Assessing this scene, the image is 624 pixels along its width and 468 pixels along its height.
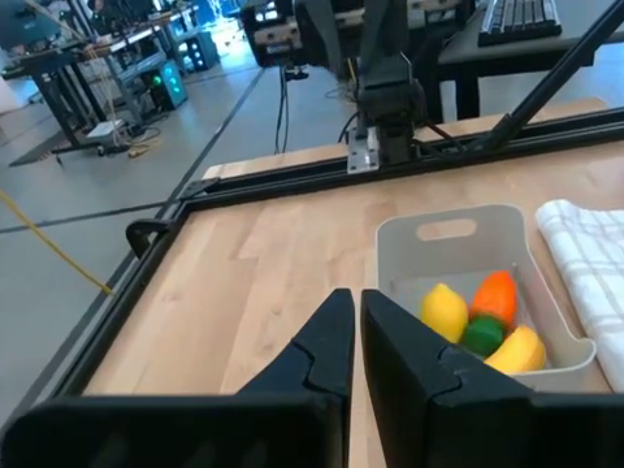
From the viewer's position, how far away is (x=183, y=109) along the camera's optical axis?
4742 millimetres

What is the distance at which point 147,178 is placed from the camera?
333.2 centimetres

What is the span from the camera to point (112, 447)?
36mm

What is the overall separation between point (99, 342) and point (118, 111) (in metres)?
4.709

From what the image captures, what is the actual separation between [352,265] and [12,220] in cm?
369.2

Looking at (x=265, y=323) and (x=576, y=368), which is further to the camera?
(x=265, y=323)

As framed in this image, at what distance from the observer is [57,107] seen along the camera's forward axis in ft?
13.287

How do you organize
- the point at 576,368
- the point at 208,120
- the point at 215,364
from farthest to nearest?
the point at 208,120 → the point at 215,364 → the point at 576,368

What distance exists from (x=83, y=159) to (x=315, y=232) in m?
4.243

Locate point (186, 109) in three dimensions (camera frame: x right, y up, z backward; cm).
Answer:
(-139.6, 138.4, -472.6)

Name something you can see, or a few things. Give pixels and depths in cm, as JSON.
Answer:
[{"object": "tub", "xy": [460, 230], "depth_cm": 43.9}]

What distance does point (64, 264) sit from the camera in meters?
2.531

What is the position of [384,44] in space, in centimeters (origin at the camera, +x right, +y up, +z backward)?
(5.9, 15.4, -34.2)

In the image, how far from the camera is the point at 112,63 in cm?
409.9

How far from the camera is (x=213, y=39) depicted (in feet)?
19.550

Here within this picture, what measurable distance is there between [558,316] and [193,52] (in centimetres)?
620.2

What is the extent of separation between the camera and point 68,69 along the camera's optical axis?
4.131 meters

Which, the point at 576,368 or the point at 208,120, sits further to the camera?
the point at 208,120
